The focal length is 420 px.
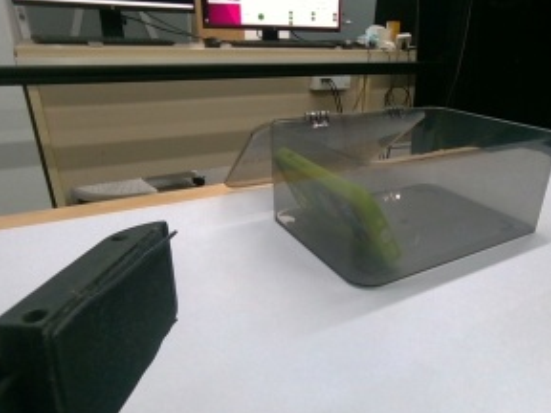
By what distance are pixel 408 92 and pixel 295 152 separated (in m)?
1.646

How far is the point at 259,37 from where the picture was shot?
1.909m

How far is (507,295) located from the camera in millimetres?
291

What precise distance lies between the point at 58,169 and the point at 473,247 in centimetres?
136.6

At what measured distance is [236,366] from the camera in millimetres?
242

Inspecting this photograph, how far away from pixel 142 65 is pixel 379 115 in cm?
81.5

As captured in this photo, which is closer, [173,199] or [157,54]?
[173,199]

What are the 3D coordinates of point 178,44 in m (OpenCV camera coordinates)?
(-0.352, -0.599, 1.597)

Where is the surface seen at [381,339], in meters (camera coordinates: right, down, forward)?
(0.067, 0.084, 0.256)

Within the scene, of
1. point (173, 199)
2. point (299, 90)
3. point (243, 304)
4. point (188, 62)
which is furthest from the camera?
point (299, 90)

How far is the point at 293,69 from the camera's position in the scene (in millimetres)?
1254

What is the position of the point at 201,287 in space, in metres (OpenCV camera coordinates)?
(-0.054, 0.061, 0.319)

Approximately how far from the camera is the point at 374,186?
0.899 feet

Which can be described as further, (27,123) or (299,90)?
(299,90)

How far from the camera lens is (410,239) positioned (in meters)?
0.305

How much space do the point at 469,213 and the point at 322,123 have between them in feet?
0.582

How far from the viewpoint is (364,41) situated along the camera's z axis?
194.6cm

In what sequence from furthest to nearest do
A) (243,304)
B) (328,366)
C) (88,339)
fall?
(243,304), (328,366), (88,339)

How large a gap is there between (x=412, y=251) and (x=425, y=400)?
124 mm

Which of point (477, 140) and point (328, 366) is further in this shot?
point (477, 140)

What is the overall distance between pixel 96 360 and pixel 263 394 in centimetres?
17.2

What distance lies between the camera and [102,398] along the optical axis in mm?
70

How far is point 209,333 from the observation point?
0.884 feet
